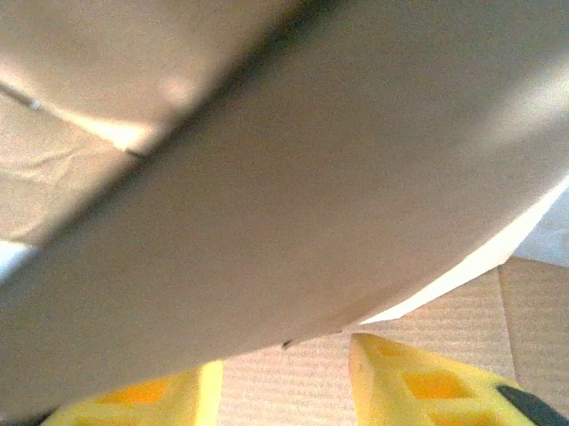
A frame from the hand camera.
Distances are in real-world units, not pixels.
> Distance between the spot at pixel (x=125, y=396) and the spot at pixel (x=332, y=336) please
0.107 metres
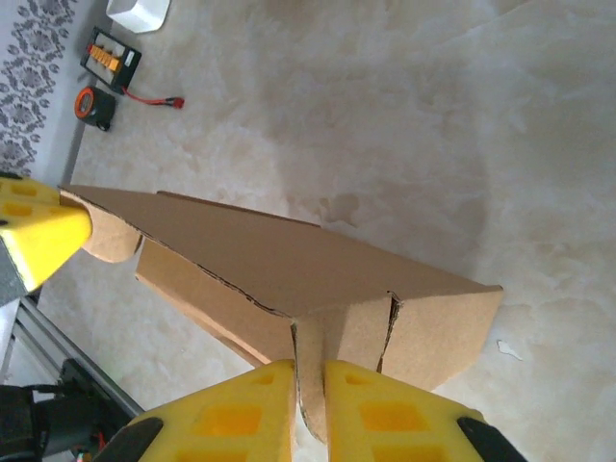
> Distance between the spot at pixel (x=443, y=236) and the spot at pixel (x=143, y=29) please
0.511 metres
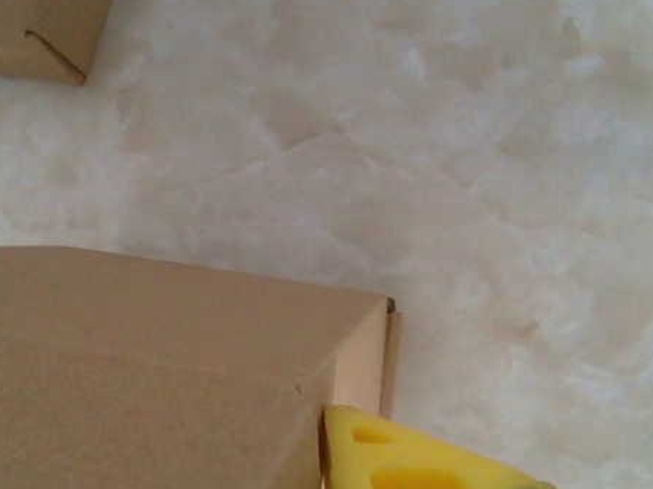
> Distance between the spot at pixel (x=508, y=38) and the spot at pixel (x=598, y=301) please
0.134 metres
